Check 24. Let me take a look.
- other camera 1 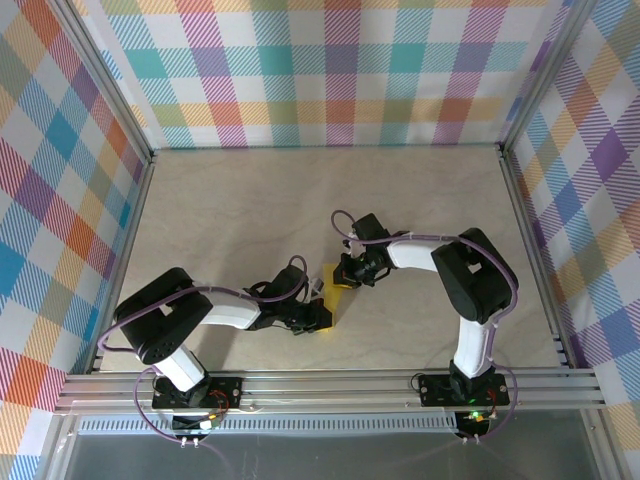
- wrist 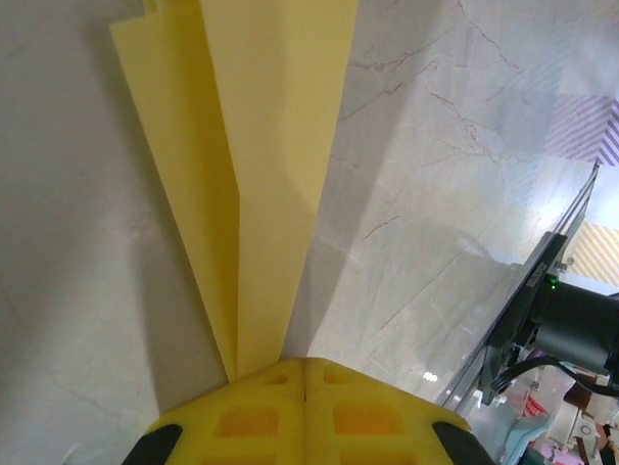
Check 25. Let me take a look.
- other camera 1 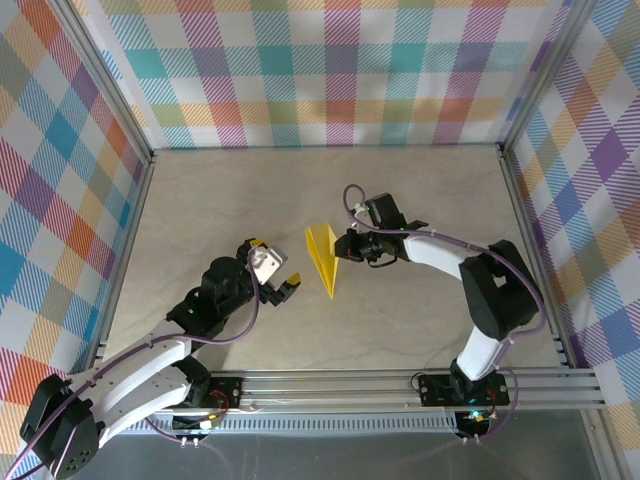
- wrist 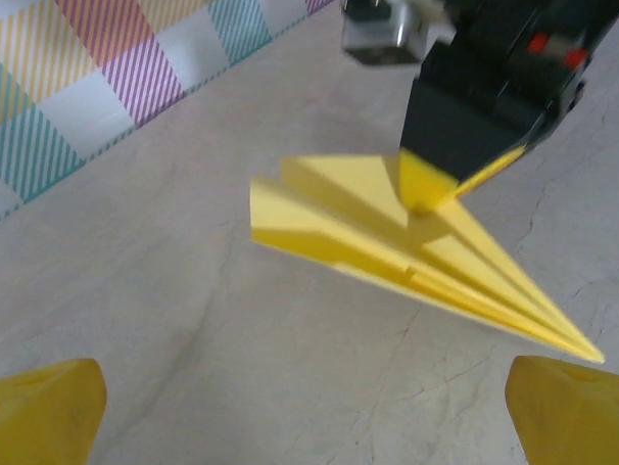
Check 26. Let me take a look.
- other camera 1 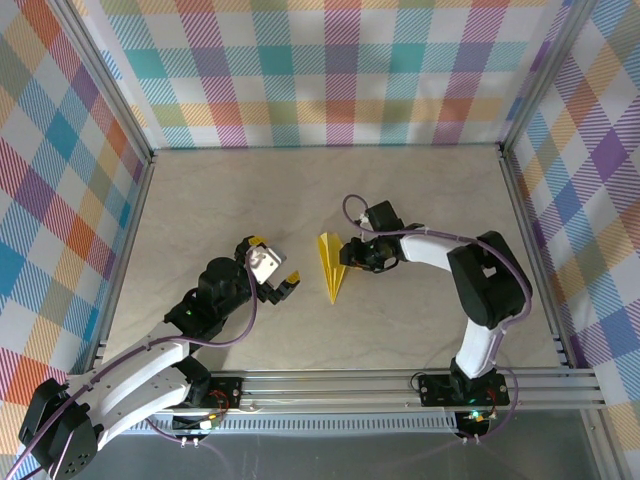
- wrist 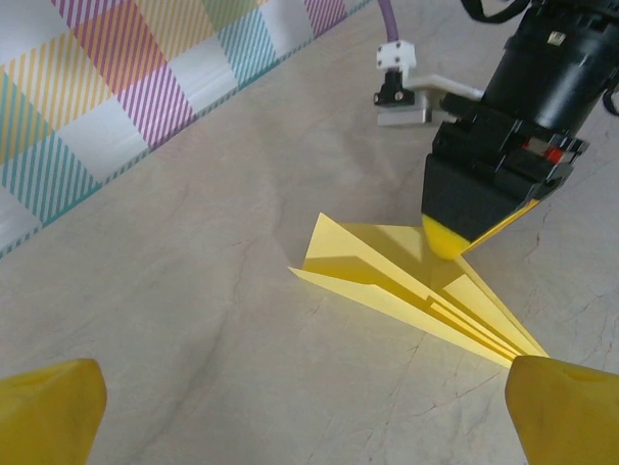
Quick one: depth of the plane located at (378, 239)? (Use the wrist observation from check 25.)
219 millimetres
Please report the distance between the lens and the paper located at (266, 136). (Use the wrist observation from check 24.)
62 millimetres
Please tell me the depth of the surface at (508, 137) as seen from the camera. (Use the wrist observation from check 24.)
176 millimetres
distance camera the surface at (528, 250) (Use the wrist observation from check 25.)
285 millimetres
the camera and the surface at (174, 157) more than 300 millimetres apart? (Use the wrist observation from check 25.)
yes
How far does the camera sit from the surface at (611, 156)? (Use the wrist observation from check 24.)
538 millimetres
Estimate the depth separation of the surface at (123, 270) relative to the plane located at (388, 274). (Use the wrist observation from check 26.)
130 millimetres
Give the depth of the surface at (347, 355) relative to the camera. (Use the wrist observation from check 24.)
115 millimetres
